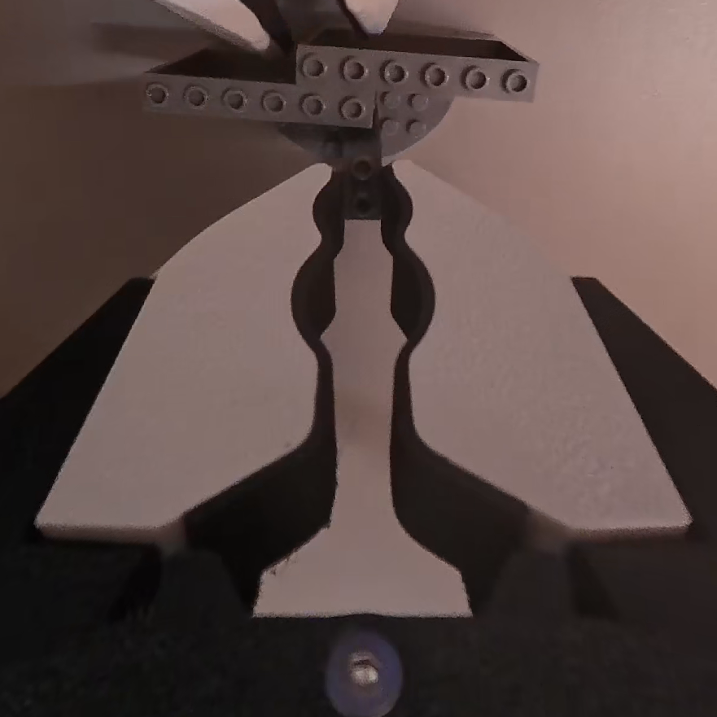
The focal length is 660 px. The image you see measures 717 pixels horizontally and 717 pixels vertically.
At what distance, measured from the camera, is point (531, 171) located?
7.53 inches

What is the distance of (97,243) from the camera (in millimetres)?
213

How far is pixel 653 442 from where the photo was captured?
75 millimetres

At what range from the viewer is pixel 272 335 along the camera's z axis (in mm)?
87

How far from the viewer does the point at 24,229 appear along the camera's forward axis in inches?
8.34

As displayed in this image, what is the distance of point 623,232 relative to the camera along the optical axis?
201mm

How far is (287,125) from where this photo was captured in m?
0.18

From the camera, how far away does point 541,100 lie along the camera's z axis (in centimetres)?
17.9

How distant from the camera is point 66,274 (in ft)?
0.72

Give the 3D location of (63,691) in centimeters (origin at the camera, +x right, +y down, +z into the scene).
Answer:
(-2.2, 2.3, 5.6)
